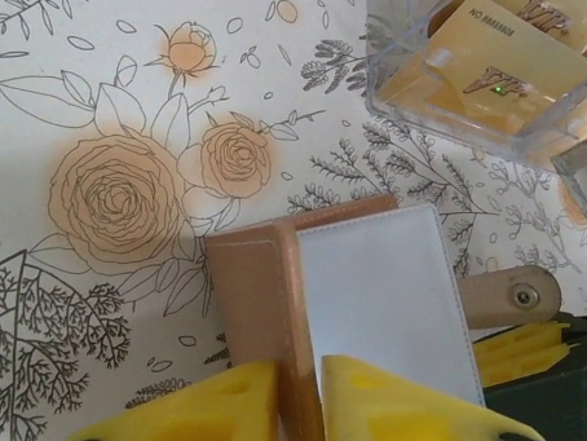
Prompt: From the camera, how far is the tan strap at (513, 296) in inches?
Response: Around 7.3 inches.

Prompt: which one closer to camera, the spot at (522, 115) or the spot at (265, 417)?
Response: The spot at (265, 417).

Prompt: is the credit cards at (507, 61) further away than 6 inches from cam
Response: Yes.

Prompt: Let me know the depth of the spot at (481, 299). (Unit: inches)
Response: Around 7.5 inches.

Prompt: Who is nearer to the camera, the spot at (93, 230) or the spot at (481, 252)?
Response: The spot at (93, 230).

